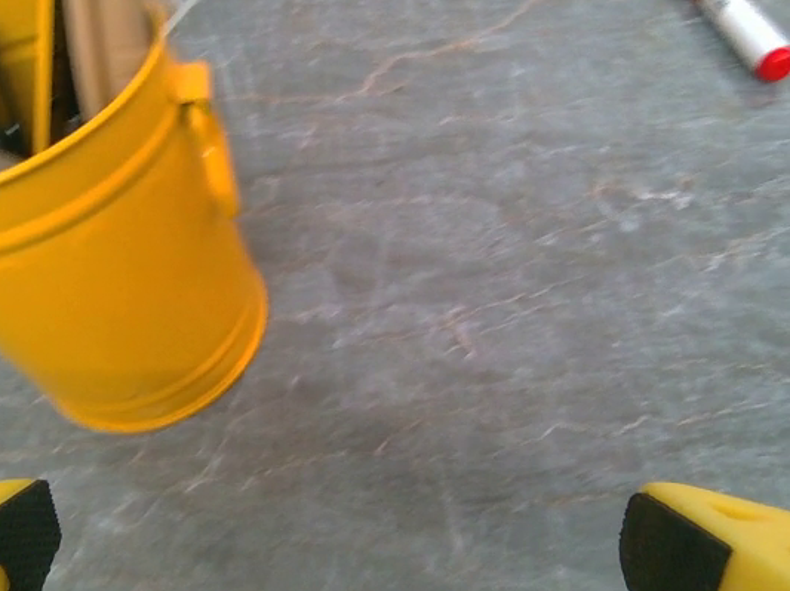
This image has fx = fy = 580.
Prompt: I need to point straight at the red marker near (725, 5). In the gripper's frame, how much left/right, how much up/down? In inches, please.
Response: 7.6 inches right, 3.0 inches up

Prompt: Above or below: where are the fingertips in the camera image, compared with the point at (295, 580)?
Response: above

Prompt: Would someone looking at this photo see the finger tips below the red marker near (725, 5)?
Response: yes

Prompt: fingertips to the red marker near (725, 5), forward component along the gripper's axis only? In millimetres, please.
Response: about 260 millimetres

